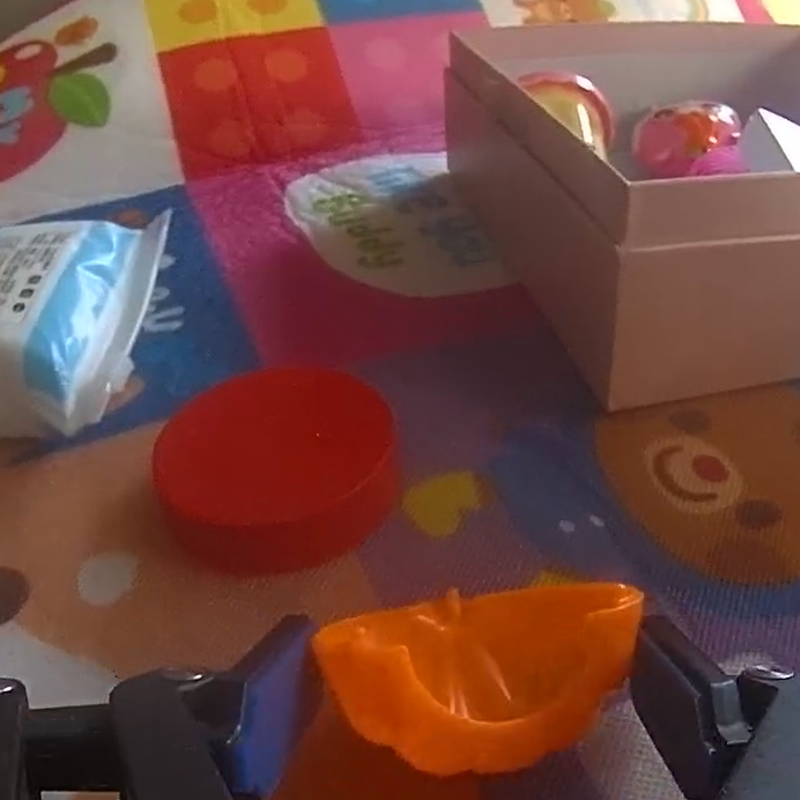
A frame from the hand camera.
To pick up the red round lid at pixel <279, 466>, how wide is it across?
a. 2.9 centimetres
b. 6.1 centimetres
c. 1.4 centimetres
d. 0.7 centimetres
b.
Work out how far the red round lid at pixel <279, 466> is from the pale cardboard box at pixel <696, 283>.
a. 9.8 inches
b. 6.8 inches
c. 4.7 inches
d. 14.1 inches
c.
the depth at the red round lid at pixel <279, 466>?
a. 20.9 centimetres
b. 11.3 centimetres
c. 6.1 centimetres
a.
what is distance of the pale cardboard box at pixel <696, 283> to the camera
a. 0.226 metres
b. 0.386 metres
a.
